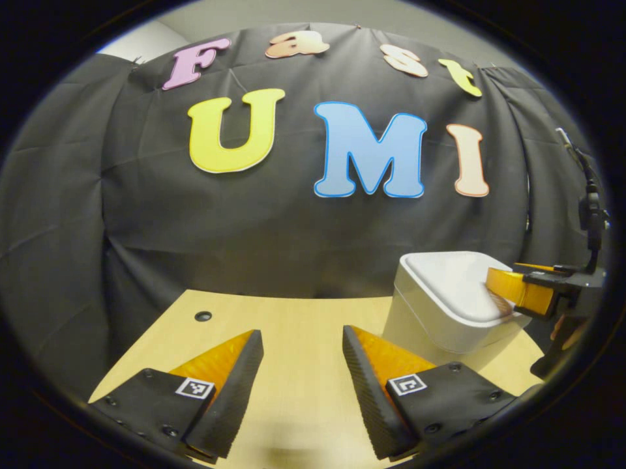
From the lens, the wooden counter at (300, 338) is about 19 in away.
Of the pair the point at (199, 265) and the point at (242, 391), the one farther out is the point at (199, 265).
Looking through the camera, the point at (307, 387) is about 13 in away.
The distance between the camera and the point at (135, 214) comes out to 24 in.
The estimated distance from the wooden counter at (300, 338) to the point at (242, 391) is 18 in.
Seen from the camera, the point at (233, 157) lies at a depth of 24 in.
The distance between the lens and the point at (177, 107) is 21 in.
